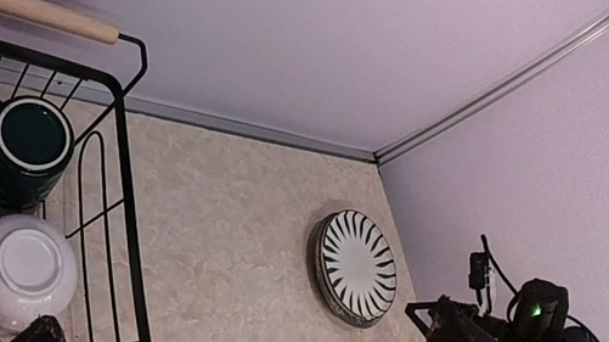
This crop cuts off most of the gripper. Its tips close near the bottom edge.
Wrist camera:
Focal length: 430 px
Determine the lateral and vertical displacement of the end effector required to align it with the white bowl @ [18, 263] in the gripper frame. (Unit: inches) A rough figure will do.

Left: 7 inches and down: 6 inches.

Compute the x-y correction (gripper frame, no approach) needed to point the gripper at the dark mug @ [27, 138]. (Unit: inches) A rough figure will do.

Left: 7 inches and down: 3 inches.

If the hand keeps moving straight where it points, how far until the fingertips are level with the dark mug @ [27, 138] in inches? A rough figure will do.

Approx. 9 inches.

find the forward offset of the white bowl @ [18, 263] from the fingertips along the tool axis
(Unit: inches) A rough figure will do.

Approx. 7 inches.

